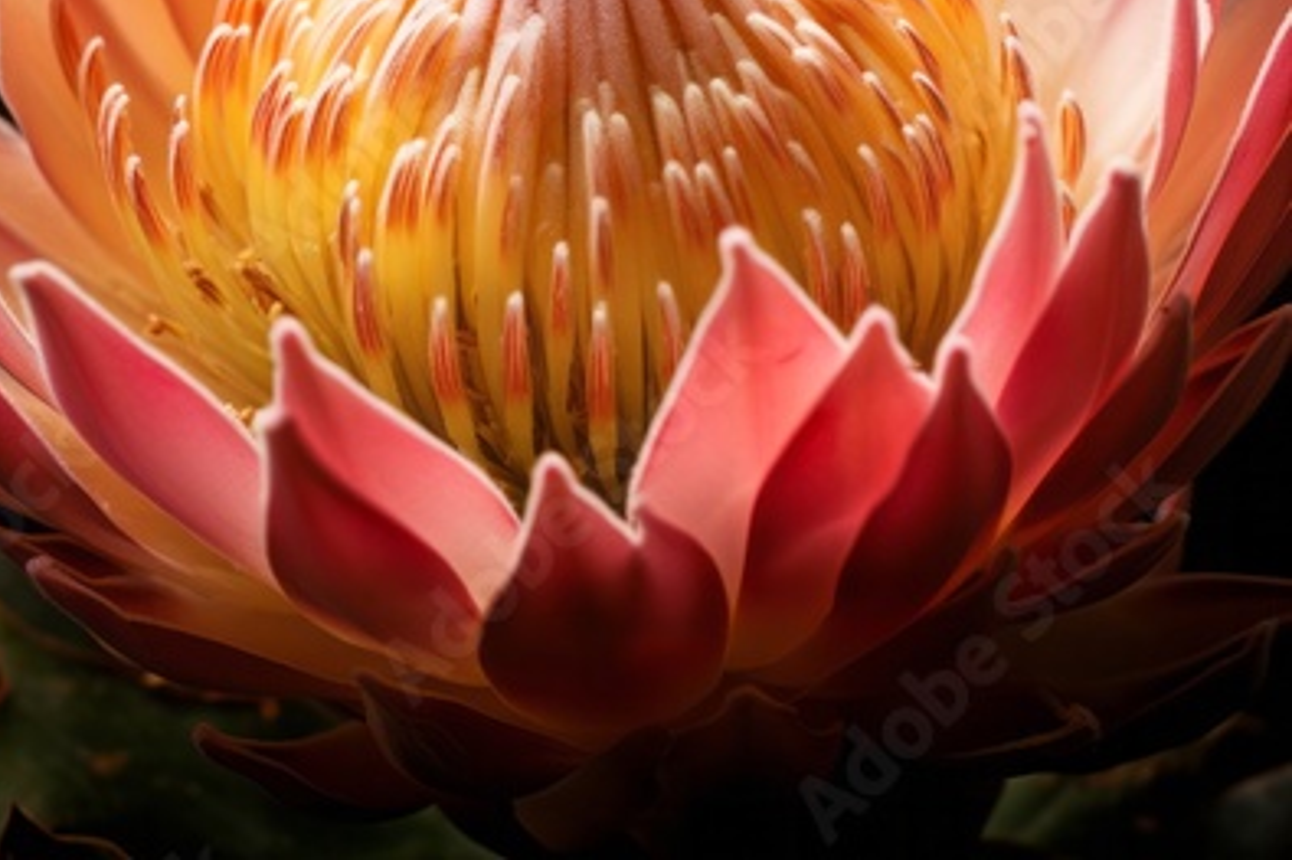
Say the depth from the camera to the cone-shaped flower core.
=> 30.8 centimeters, roughly.
